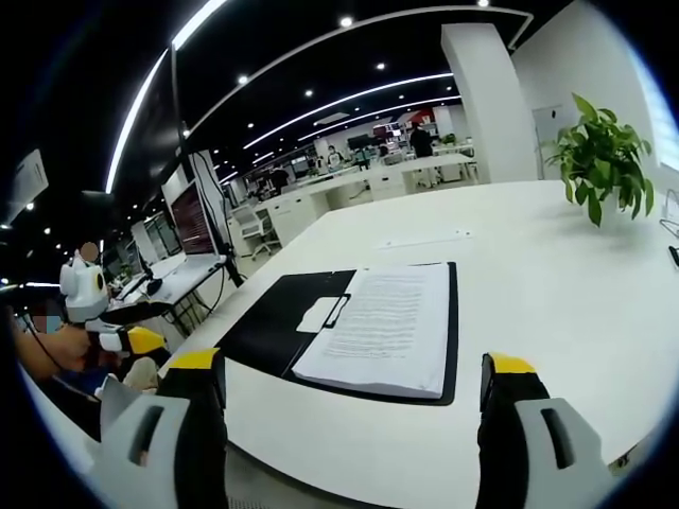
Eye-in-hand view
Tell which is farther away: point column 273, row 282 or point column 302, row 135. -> point column 302, row 135
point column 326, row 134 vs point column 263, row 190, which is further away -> point column 326, row 134
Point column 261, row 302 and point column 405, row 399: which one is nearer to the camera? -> point column 405, row 399
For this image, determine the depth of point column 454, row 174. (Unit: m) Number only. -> 4.16
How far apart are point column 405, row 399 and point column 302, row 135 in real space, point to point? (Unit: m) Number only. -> 6.44
